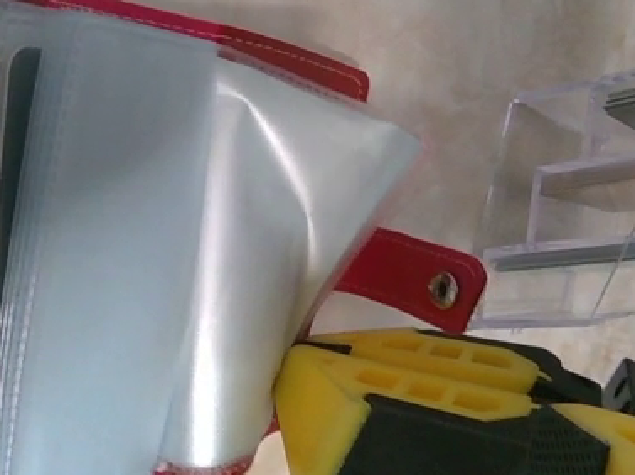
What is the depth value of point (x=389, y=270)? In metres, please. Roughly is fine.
0.18
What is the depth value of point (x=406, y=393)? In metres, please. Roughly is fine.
0.16
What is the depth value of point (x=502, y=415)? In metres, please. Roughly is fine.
0.15
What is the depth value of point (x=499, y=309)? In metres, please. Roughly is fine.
0.30
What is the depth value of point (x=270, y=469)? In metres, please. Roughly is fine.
0.20
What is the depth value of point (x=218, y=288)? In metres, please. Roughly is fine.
0.12
